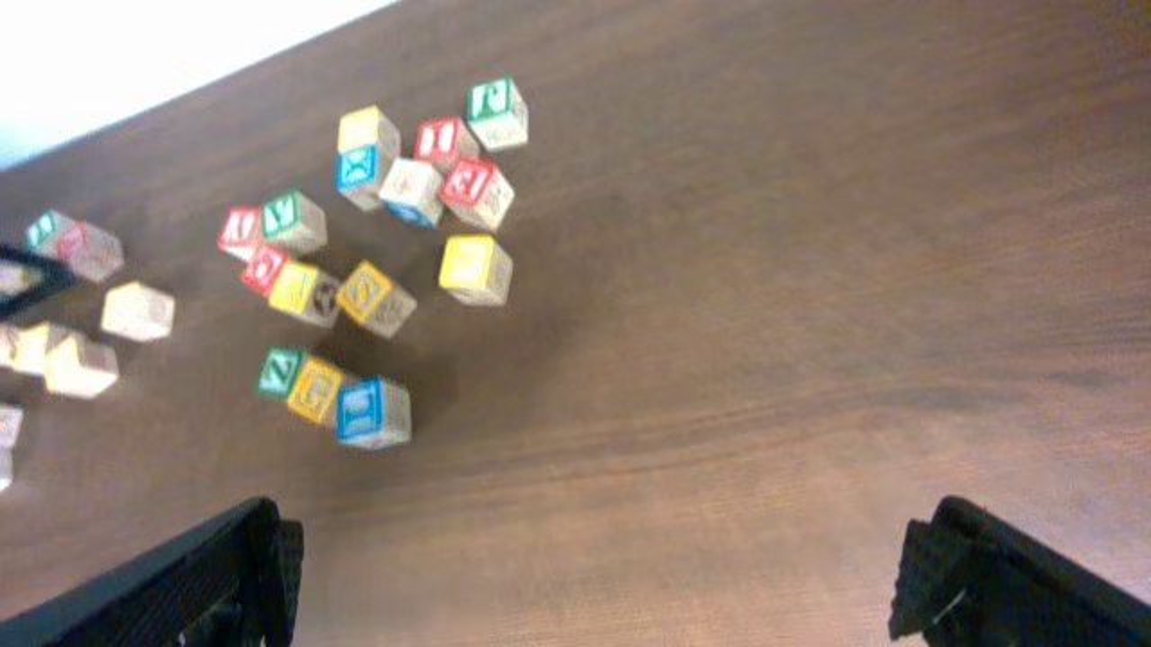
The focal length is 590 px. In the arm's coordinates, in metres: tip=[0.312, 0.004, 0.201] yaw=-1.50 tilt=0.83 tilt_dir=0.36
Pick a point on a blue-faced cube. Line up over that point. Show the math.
Blue-faced cube: pixel (373, 403)
Spot straight below the gripper: (701, 539)
Offset right in the picture ≈ -0.175 m
Offset up in the picture ≈ 0.072 m
Picture right, in the arm's axes = (cos(yaw), sin(yaw)) = (cos(-1.50), sin(-1.50)) = (0.071, -0.997)
Picture up, in the arm's axes = (-sin(yaw), cos(yaw)) = (0.997, 0.071)
Move = offset right · picture right + offset up · picture up = -0.175 · (0.071, -0.997) + 0.072 · (0.997, 0.071) = (0.059, 0.180) m
Goal = tip + move = (0.312, 0.004) + (0.059, 0.180) = (0.371, 0.184) m
Distance to move = √(0.059² + 0.180²) = 0.189 m
Lined up before moving (within 0.02 m)? 0.189 ≥ 0.02, so no
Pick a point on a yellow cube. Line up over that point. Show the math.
Yellow cube: pixel (477, 261)
Spot straight below the gripper: (701, 539)
Offset right in the picture ≈ -0.115 m
Offset up in the picture ≈ 0.151 m
Picture right, in the arm's axes = (cos(yaw), sin(yaw)) = (cos(-1.50), sin(-1.50)) = (0.071, -0.997)
Picture up, in the arm's axes = (-sin(yaw), cos(yaw)) = (0.997, 0.071)
Move = offset right · picture right + offset up · picture up = -0.115 · (0.071, -0.997) + 0.151 · (0.997, 0.071) = (0.142, 0.125) m
Goal = tip + move = (0.312, 0.004) + (0.142, 0.125) = (0.454, 0.129) m
Distance to move = √(0.142² + 0.125²) = 0.189 m
Lined up before moving (within 0.02 m)? 0.189 ≥ 0.02, so no
